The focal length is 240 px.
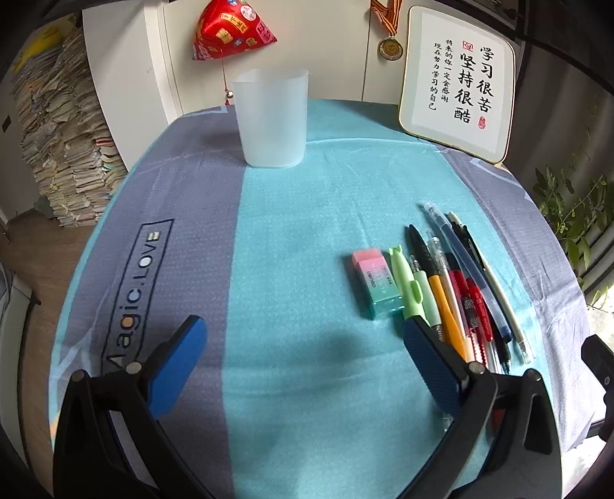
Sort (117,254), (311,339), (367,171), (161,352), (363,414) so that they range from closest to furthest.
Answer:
(161,352)
(363,414)
(311,339)
(117,254)
(367,171)

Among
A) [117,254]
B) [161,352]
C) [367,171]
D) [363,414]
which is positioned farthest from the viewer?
[367,171]

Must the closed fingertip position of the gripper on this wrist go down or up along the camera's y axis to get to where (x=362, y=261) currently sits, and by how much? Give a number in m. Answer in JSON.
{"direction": "up", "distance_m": 0.027}

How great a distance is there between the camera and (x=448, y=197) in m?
0.215

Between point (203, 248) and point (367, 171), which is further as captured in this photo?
point (367, 171)

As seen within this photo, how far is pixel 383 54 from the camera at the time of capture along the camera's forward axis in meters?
0.427

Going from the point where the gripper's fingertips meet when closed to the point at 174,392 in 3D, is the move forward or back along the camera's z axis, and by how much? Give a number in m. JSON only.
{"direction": "back", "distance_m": 0.061}

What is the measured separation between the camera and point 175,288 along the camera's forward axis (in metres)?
0.150

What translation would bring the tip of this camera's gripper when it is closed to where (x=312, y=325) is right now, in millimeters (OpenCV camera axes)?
(3, 11, 8)

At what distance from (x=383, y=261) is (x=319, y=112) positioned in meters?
0.288

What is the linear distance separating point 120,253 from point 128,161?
66.9 centimetres

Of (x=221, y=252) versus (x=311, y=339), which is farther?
(x=221, y=252)

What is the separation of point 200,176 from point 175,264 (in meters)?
0.114

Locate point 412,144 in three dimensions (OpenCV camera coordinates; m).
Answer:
(0.141, -0.144, 0.273)

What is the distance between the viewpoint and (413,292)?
0.456 ft

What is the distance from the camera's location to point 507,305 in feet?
0.439

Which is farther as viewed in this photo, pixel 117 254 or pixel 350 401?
pixel 117 254

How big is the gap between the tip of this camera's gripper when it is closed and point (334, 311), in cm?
2.2

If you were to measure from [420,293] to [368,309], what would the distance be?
3.5cm

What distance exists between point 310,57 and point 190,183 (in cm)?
49.3

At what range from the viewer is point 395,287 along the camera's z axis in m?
0.144

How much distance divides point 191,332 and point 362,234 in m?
0.140

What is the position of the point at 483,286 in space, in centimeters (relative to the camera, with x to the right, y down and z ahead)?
(13.1, 2.7, 13.9)

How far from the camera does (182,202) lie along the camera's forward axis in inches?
8.03

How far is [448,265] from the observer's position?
0.150 m

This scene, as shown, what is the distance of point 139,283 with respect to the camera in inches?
5.92

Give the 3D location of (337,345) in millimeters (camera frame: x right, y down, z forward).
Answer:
(17, 56, 131)
